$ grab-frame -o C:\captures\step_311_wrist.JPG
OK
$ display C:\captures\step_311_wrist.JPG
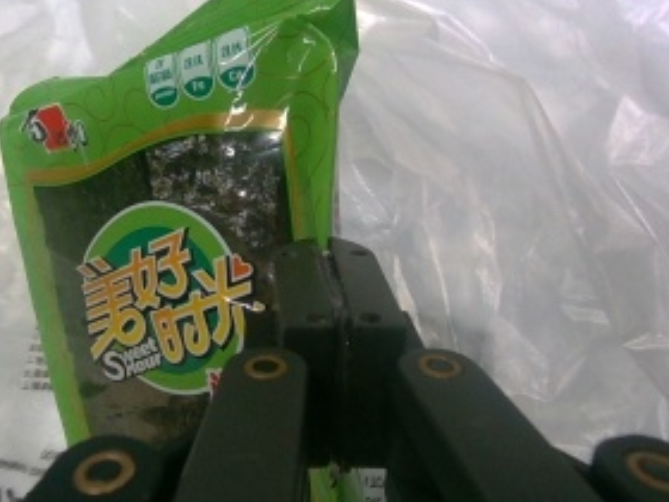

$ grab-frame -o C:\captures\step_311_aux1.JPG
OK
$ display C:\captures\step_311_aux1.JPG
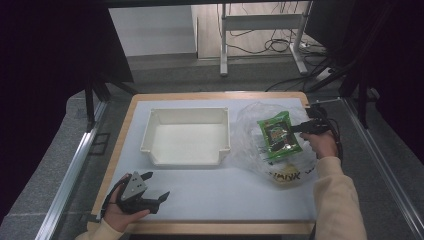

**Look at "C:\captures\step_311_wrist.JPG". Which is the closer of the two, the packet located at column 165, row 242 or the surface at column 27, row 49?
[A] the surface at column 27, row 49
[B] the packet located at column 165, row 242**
[B]

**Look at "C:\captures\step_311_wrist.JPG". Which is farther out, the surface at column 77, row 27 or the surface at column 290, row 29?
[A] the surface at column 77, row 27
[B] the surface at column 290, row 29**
[A]

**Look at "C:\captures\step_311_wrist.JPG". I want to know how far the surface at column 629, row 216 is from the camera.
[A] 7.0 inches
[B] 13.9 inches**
[A]

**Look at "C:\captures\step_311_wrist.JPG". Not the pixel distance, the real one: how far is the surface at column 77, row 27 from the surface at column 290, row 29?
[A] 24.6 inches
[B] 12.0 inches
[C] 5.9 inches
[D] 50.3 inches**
[C]

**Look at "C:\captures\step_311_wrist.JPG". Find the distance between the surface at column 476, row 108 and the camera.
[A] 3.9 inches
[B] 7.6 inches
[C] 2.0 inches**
[B]

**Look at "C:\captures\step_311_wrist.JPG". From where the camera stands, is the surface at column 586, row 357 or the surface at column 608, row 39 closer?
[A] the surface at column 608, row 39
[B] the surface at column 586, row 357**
[B]

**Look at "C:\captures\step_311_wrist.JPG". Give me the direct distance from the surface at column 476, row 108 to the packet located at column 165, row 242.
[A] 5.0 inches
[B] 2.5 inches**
[A]

